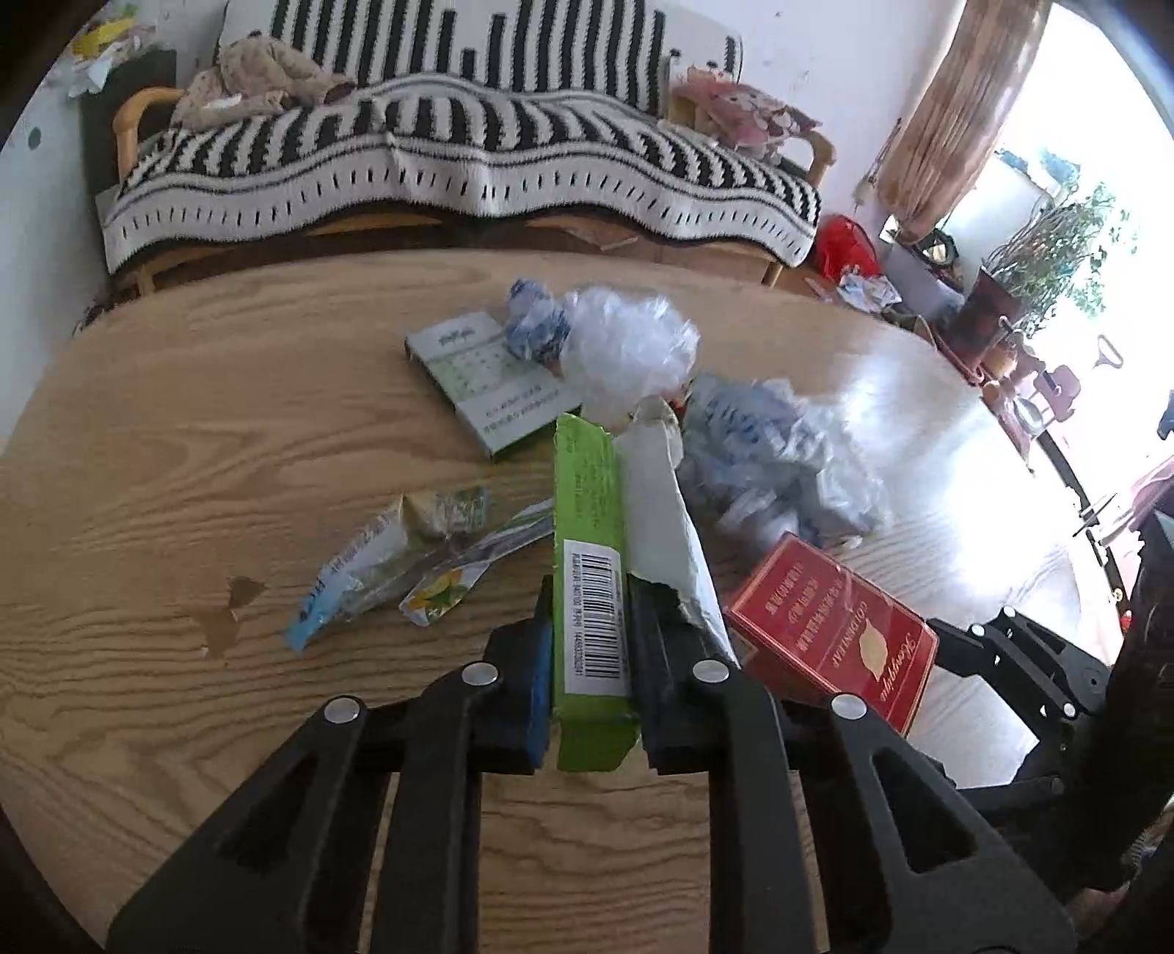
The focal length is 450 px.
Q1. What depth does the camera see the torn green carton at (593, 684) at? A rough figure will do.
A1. 9 cm

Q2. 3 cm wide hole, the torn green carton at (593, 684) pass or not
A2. yes

